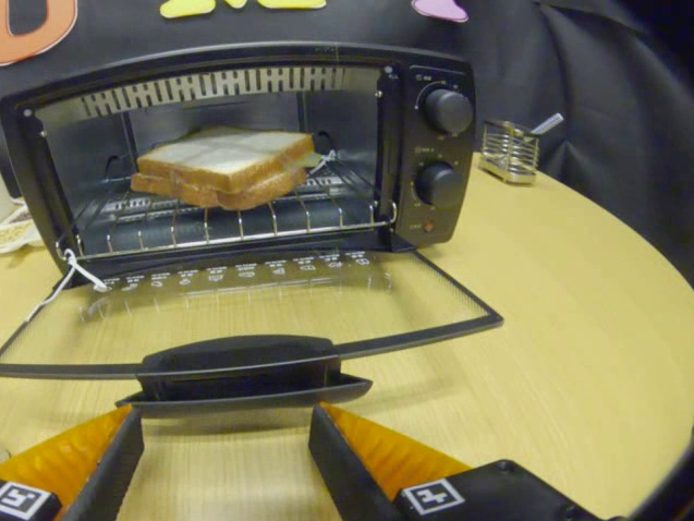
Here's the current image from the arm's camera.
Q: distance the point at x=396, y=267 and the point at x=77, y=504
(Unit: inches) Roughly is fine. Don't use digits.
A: Eleven inches
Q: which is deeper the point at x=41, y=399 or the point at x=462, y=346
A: The point at x=462, y=346
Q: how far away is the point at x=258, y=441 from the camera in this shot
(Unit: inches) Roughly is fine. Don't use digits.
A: Six inches
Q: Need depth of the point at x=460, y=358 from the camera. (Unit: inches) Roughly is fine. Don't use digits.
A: Eight inches
